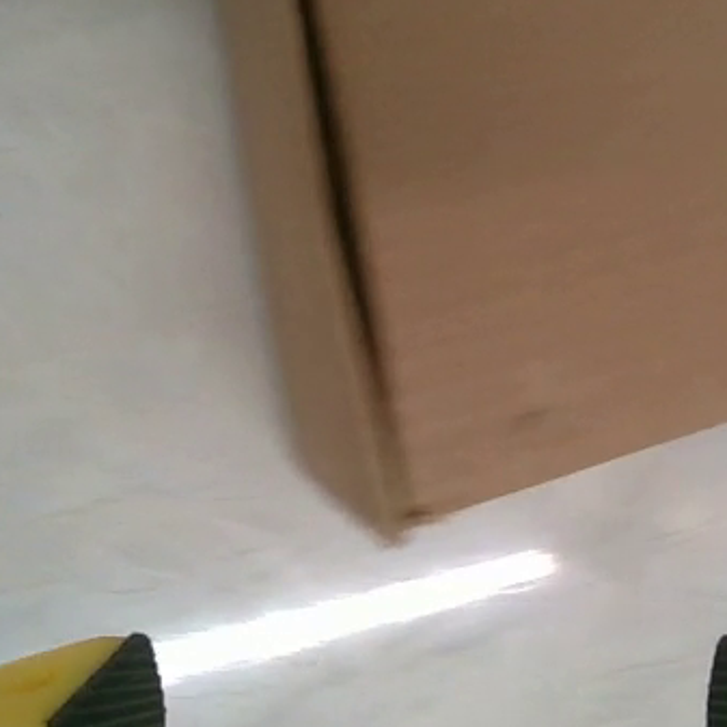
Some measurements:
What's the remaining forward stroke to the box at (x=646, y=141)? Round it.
10 cm.
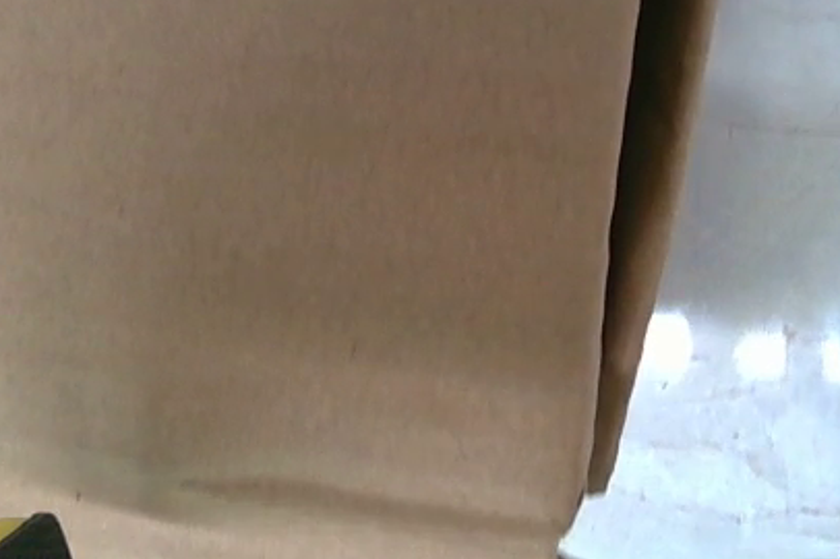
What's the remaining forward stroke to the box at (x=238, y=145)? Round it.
8 cm.
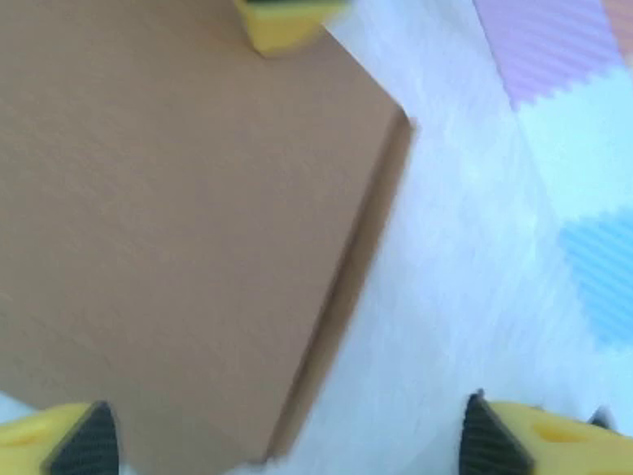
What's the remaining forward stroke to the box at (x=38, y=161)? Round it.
10 cm.
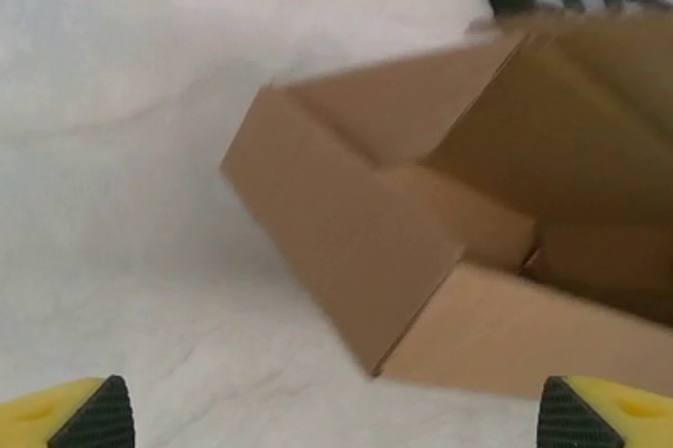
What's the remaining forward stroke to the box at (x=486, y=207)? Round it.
32 cm.
